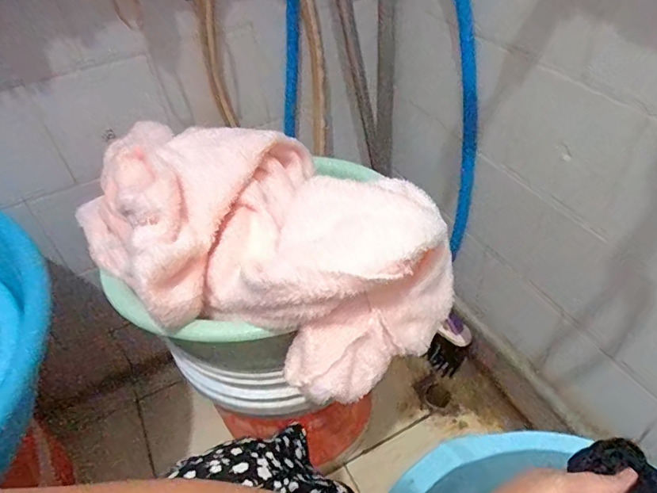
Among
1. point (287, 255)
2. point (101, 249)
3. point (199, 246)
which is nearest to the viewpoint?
point (287, 255)

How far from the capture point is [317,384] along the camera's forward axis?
40.8cm

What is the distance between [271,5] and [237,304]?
435 mm

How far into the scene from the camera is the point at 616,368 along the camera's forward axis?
1.932ft

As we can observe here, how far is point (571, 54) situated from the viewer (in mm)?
483

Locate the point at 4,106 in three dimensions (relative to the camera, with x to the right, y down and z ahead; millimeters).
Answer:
(-404, -174, 602)

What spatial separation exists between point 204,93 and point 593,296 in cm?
57.7

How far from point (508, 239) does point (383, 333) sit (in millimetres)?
360

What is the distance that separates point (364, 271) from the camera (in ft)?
1.19

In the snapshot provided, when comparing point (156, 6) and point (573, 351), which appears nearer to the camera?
point (156, 6)

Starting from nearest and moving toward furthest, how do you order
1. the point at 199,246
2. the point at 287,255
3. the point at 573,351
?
the point at 287,255 < the point at 199,246 < the point at 573,351

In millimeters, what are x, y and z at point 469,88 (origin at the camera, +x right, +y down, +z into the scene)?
(182, -204, 622)

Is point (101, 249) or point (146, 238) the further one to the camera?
point (101, 249)

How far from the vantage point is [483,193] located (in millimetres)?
699

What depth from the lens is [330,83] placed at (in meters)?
0.73

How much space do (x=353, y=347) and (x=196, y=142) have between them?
0.27 metres

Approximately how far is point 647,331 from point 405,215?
1.078 ft

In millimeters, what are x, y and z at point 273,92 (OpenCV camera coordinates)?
(-83, -234, 733)

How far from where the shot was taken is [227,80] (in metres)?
0.68

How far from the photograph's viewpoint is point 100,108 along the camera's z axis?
0.68 meters

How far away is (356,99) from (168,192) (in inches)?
16.37

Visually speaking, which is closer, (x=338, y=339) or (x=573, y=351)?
(x=338, y=339)

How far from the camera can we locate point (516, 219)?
2.202 ft
